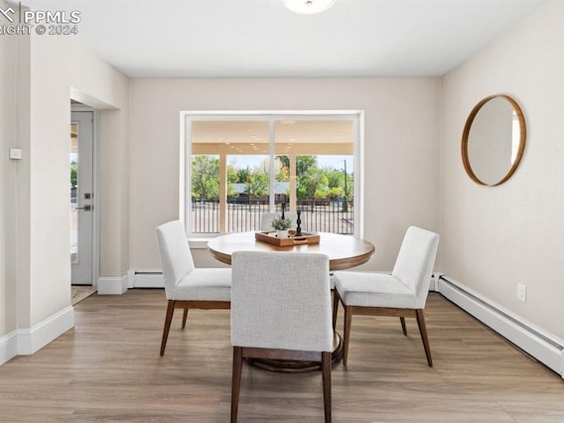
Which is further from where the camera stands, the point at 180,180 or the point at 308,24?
the point at 180,180

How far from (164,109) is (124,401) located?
10.2 feet

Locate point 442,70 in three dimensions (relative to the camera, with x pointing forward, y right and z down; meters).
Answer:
(3.98, 1.66, -1.45)

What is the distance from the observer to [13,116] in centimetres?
252

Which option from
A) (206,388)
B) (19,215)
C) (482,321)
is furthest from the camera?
(482,321)

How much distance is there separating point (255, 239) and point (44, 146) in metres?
1.67

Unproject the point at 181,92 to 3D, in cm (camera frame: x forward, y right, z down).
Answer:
(421, -112, -132)

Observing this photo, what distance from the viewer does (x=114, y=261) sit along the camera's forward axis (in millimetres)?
4060

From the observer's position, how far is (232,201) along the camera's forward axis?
4516 mm

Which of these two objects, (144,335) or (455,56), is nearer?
(144,335)

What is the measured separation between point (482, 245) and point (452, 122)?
4.37ft

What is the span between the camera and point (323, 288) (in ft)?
5.71

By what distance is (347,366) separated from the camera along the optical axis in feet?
8.01

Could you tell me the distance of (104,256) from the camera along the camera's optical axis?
407cm

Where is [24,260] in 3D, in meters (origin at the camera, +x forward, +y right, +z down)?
(2.54, -1.74, 0.33)

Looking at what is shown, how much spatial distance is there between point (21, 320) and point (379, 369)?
2403mm

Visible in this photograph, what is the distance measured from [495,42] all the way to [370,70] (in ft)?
3.83

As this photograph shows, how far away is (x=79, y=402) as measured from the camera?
1.98m

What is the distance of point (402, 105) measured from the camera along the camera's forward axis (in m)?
4.22

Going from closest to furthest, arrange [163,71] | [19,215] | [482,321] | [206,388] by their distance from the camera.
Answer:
[206,388], [19,215], [482,321], [163,71]

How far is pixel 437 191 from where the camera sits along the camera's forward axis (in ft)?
14.0

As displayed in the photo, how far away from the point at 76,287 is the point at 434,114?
445 centimetres

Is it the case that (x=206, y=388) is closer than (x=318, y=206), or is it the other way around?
(x=206, y=388)
